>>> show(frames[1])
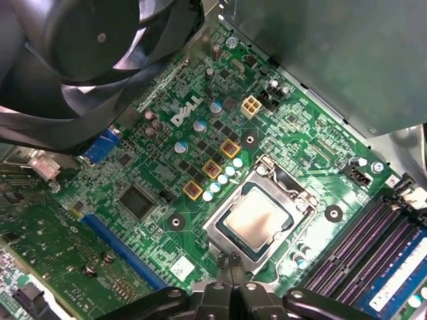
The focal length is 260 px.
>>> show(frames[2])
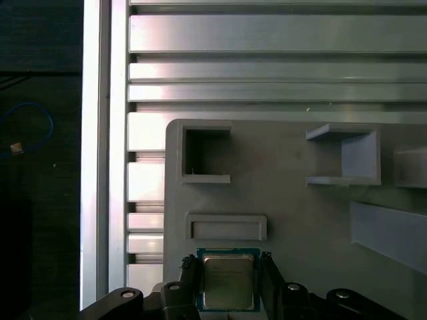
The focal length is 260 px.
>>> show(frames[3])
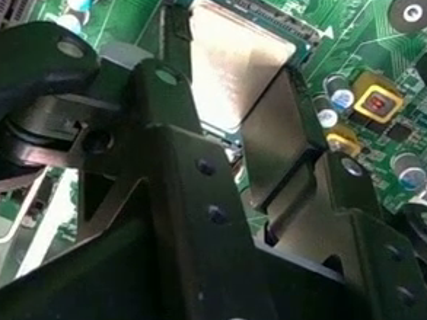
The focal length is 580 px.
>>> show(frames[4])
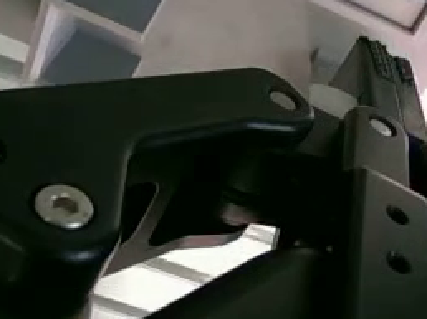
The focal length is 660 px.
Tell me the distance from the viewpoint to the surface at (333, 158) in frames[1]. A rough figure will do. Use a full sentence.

From where the picture was taken, the surface at (333, 158) in frames[1] is about 181 mm away.

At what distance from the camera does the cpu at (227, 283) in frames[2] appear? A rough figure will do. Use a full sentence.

From where the picture was taken, the cpu at (227, 283) in frames[2] is about 143 mm away.

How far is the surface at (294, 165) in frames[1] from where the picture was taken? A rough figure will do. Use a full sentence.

The surface at (294, 165) in frames[1] lies at roughly 181 mm from the camera.

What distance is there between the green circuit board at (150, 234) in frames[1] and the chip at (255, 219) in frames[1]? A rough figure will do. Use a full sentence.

The Euclidean distance from the green circuit board at (150, 234) in frames[1] to the chip at (255, 219) in frames[1] measures 72 mm.

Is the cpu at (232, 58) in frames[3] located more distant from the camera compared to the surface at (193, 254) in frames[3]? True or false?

true

